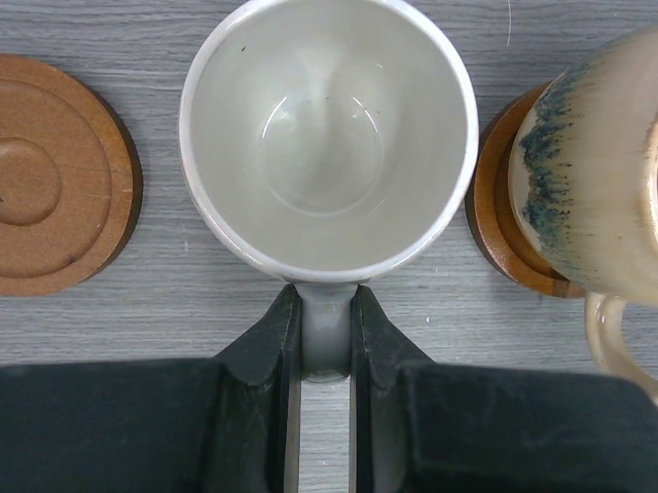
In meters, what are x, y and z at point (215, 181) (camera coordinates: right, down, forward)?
(-0.032, -0.019, 0.112)

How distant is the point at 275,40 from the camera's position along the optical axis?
117 millimetres

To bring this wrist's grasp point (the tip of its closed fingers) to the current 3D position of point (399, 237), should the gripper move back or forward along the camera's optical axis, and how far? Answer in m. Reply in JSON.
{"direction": "back", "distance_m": 0.034}

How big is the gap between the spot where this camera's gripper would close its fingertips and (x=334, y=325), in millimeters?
31

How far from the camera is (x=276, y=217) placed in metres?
0.142

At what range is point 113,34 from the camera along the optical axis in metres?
0.185

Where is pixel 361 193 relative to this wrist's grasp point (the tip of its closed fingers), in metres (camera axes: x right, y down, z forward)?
(0.015, -0.038, 0.006)

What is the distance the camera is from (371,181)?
0.154m

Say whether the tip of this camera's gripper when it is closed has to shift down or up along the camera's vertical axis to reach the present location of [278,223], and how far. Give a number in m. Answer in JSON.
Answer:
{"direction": "up", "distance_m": 0.025}

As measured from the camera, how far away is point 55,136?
18.1 cm

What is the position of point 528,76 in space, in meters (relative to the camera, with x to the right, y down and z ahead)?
(0.099, -0.085, 0.197)

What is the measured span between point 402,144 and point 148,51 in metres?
0.132

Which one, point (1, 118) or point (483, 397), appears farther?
point (1, 118)

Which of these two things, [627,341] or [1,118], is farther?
[627,341]

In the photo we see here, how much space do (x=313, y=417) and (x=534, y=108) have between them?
0.181 meters

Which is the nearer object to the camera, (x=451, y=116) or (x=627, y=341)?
(x=451, y=116)

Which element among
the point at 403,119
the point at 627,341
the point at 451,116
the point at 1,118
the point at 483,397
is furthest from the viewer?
the point at 627,341

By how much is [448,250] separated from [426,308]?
0.033 m

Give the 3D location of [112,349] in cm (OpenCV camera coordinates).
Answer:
(-11.2, 5.2, 20.6)

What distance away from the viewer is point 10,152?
0.185 metres

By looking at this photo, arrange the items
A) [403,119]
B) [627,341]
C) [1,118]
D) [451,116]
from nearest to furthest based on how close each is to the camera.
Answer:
[451,116], [403,119], [1,118], [627,341]

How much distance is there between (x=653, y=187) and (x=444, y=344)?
130mm

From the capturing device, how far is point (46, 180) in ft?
0.615

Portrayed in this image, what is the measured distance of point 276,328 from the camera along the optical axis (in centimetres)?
9.9

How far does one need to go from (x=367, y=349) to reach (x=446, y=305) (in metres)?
0.136

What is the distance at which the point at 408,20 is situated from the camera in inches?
4.21

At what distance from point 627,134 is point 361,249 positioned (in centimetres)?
8.1
